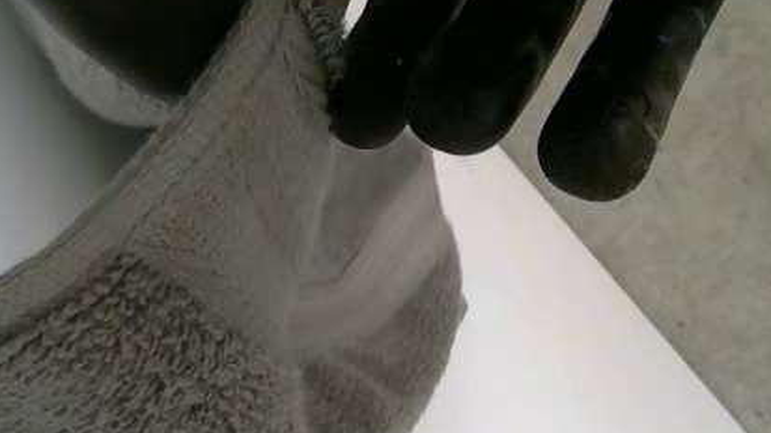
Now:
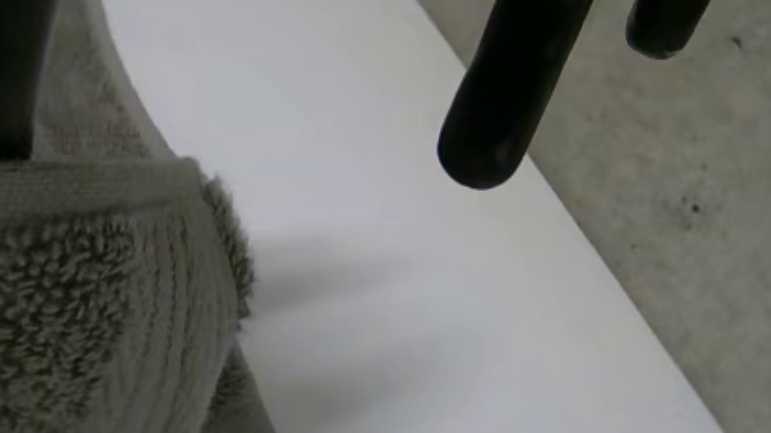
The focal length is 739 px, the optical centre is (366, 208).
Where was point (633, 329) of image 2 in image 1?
[549, 222]
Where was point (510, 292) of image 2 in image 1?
[450, 203]
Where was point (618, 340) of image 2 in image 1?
[538, 232]
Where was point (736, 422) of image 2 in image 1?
[634, 284]
